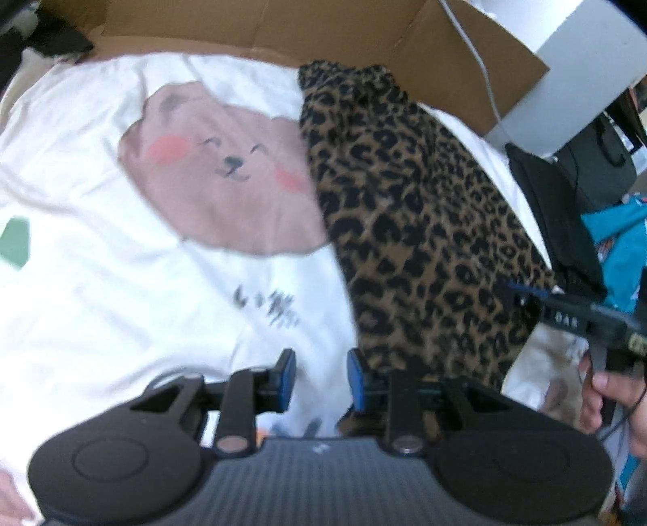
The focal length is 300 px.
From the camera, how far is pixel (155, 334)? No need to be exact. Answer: Depth: 161 millimeters.
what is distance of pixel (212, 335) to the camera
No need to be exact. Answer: It's 174 millimeters away.
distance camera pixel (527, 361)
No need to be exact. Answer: Pixel (527, 361) sits about 265 millimeters away.
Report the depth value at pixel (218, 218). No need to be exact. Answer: Its depth is about 208 millimeters.
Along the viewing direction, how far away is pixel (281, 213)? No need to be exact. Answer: Roughly 231 millimeters.
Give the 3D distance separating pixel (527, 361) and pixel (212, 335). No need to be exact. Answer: roughly 319 millimeters
